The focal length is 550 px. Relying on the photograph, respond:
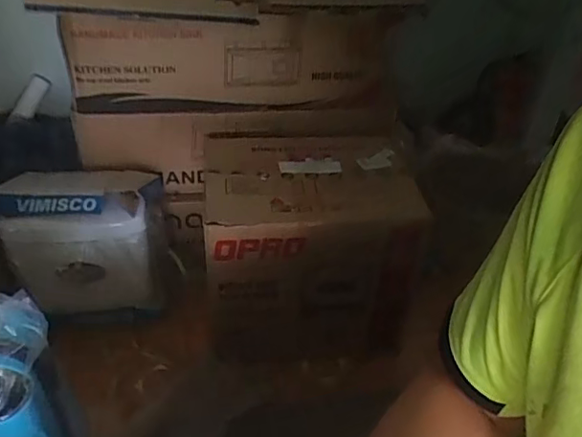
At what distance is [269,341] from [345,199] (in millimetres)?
391

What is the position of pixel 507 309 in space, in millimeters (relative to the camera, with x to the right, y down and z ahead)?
(133, 56, 337)

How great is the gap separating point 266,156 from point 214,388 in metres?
0.577

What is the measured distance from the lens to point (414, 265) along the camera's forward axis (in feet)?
4.481

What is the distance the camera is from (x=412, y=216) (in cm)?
127.5

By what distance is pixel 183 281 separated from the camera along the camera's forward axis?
1.450 m

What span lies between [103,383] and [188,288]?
31.9cm

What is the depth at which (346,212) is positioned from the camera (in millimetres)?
1201

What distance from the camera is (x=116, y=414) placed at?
48.94 inches

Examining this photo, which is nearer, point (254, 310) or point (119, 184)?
point (254, 310)

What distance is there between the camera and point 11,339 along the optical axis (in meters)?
0.700

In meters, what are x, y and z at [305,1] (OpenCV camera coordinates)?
(0.039, -0.567, 1.434)

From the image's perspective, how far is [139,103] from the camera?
4.529 feet

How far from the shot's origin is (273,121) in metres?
1.482

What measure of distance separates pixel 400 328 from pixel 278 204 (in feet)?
1.702

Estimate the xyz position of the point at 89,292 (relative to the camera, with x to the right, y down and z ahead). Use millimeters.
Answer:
(-499, 184, 1358)

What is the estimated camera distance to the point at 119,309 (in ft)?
4.566

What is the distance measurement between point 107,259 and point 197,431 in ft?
1.497

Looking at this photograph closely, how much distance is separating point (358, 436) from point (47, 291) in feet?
2.793

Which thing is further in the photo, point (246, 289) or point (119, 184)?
point (119, 184)

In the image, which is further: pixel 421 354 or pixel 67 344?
pixel 421 354
